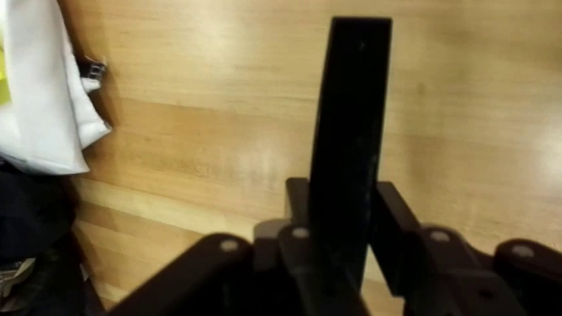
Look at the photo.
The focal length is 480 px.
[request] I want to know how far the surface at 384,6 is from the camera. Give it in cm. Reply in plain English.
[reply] The distance between the lens and the surface at 384,6 is 21.0 cm.
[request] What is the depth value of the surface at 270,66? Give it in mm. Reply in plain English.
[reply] The surface at 270,66 is at a depth of 251 mm.
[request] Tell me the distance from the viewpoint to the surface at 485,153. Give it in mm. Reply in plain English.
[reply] Measured from the camera, the surface at 485,153 is 224 mm away.
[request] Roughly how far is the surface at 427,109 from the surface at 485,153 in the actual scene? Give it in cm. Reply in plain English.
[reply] The estimated distance from the surface at 485,153 to the surface at 427,109 is 3.3 cm.
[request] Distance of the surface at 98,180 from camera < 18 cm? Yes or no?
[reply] no
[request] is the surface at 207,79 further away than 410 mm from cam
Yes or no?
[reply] no
